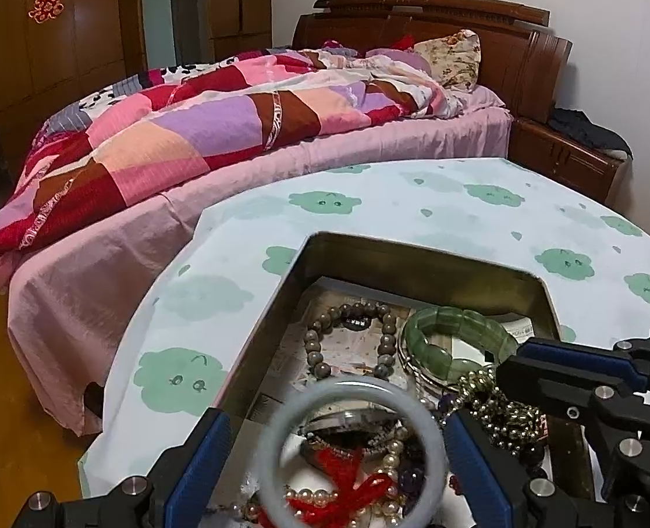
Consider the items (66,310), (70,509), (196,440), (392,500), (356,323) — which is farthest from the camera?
(66,310)

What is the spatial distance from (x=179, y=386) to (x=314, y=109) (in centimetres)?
93.1

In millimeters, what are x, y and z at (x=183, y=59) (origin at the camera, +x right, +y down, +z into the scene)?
(-1449, -2169, 3065)

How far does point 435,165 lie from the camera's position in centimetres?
40.7

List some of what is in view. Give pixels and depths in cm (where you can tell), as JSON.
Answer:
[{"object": "gold bead strand", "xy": [501, 413]}, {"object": "brown bead bracelet", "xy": [315, 349]}, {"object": "patchwork quilt", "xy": [216, 134], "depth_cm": 77.4}, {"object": "green jade segment bracelet", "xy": [461, 326]}, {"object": "metal tin", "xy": [269, 320], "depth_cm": 16.3}]

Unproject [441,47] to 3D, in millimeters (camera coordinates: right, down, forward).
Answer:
(562, -1118, 1507)

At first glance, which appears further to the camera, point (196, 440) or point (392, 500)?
point (392, 500)

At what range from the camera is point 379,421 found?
0.131 metres

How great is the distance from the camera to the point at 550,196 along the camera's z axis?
0.365m

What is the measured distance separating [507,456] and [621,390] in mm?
49

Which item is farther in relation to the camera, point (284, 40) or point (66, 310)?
point (284, 40)

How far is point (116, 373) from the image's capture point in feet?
0.697

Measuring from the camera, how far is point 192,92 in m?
0.947

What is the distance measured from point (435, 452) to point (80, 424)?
89.7 centimetres

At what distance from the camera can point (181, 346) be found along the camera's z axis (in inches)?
7.66

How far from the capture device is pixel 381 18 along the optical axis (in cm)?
187.6

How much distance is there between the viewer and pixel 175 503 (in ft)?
0.205

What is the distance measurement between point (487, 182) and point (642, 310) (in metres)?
0.223
